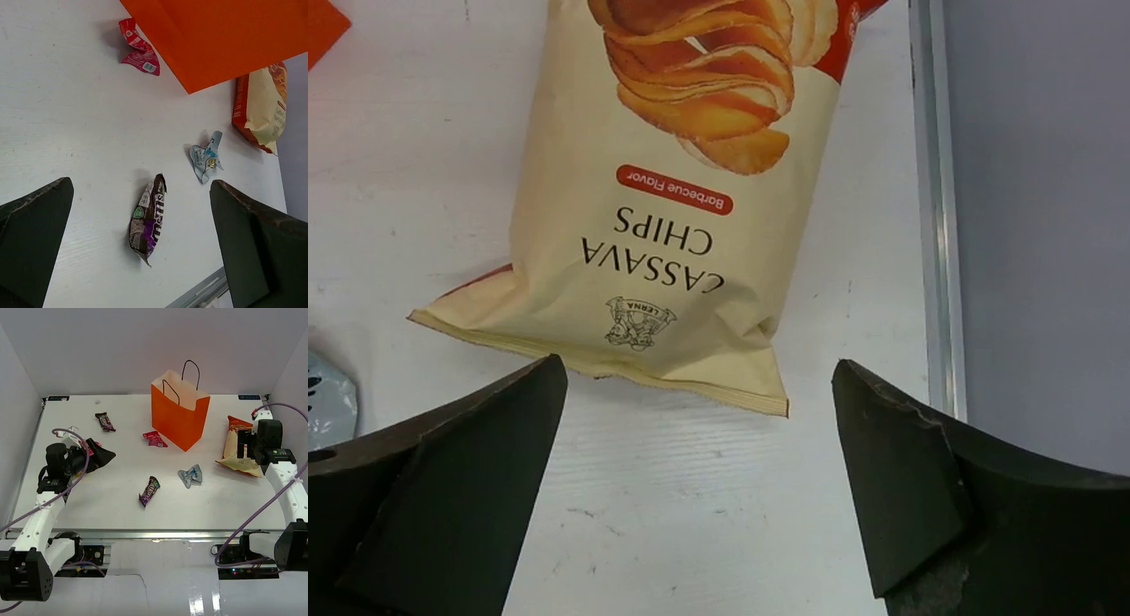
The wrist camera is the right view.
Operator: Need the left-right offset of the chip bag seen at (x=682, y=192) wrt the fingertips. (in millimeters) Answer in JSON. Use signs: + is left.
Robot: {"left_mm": 10}
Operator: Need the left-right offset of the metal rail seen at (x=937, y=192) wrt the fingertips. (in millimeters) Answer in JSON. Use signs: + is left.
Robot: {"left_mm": -153}
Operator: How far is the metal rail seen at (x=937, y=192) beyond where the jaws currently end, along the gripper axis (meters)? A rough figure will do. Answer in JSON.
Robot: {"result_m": 0.20}
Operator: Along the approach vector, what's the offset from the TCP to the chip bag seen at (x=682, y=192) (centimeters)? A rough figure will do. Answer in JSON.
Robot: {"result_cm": 9}
